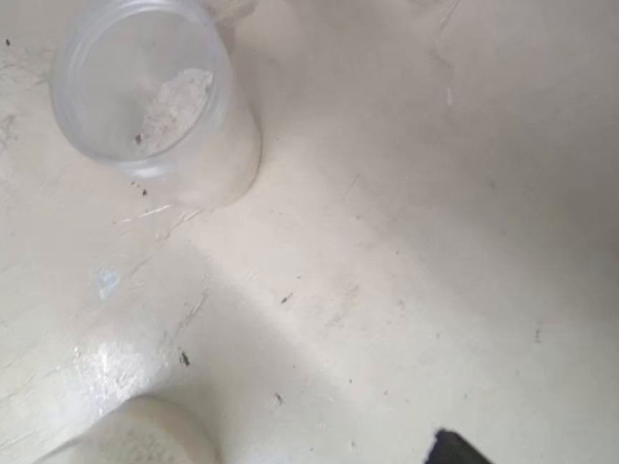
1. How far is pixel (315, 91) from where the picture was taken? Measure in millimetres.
277 millimetres.
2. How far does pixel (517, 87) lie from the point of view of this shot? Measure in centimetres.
27.5 centimetres.
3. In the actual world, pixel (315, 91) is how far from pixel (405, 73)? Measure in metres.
0.048 metres.
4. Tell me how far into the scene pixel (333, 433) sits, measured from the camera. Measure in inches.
10.5 inches.
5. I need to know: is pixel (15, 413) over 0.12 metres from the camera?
Yes.
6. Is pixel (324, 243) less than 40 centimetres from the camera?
Yes.
